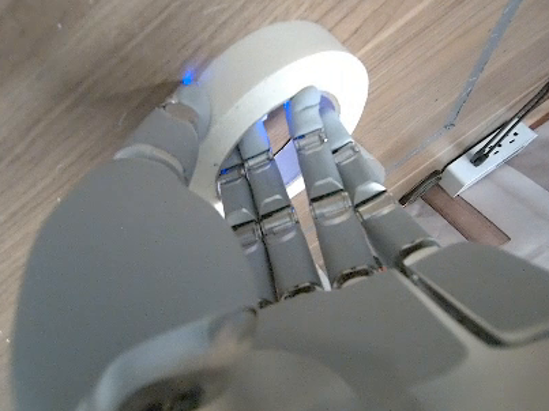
The point at (489,183) from the point at (519,226), distance (millimeters)? A rough figure will do.
85
Is the gap between the camera and the point at (489,183) smaller than 800 millimeters? (yes/no)
Yes
what is distance of the point at (56,116) to the camera
I need it in millimeters. A rough figure will do.
90
Give me the range from the camera to the point at (25,172). I need it in millimeters. A rough figure will do.
97
Find the real distance, not the image one, between the point at (397,48) and the point at (4,59). I need it in millimeters. A rough figure will do.
159
the depth at the point at (519,226) (millimeters)? A rough figure will do.
586
Say how far the point at (25,172) is from the point at (85,12). I need it in millimeters. A rough figure will do.
55
